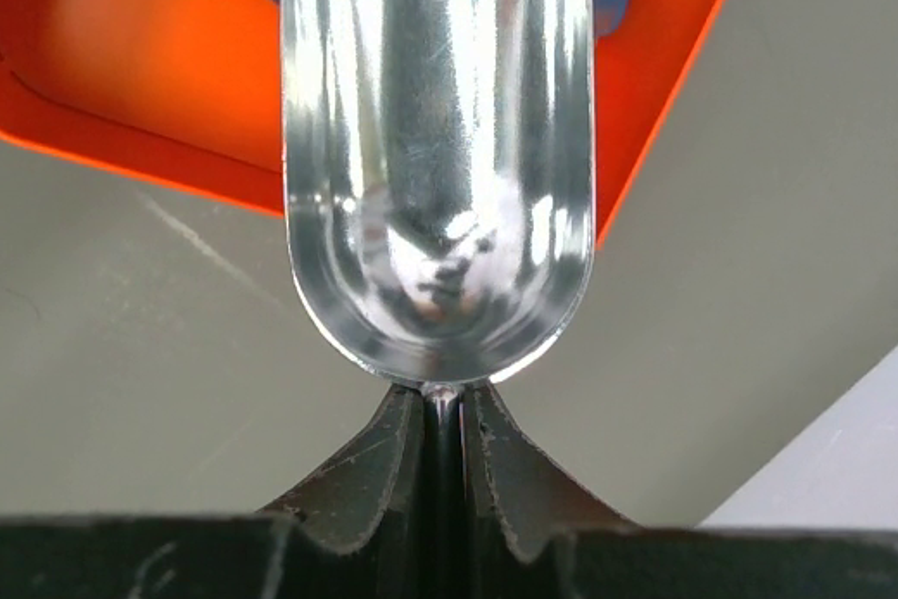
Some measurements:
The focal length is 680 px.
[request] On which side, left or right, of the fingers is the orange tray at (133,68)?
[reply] Left.
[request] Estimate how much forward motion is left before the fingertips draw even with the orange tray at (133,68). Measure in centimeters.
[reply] 10.4 centimeters.
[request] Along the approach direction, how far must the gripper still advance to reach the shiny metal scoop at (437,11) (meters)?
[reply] 0.040 meters.
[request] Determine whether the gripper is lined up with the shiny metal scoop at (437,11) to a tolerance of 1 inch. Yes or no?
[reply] No.
